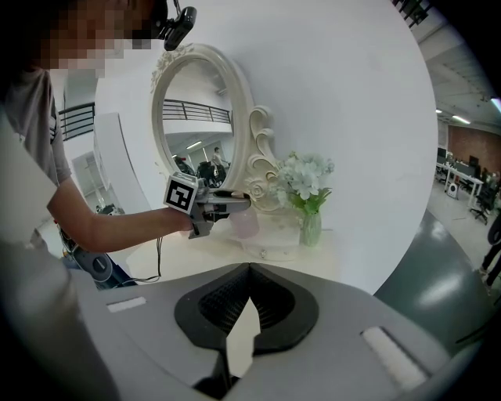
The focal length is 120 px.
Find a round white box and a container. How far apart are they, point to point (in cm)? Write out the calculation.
Round white box: at (275, 239), depth: about 32.5 cm
Container: at (245, 223), depth: about 29.4 cm
Difference across the image: about 10.0 cm
Depth difference = 32.5 - 29.4 = 3.1 cm
Total distance = sqrt(difference across the image^2 + depth difference^2) = sqrt(10.0^2 + 3.1^2) = 10.5 cm
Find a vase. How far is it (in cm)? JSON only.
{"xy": [311, 228], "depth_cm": 30.9}
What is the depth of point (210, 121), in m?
3.763
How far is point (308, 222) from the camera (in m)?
0.305
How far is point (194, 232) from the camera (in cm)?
28.4
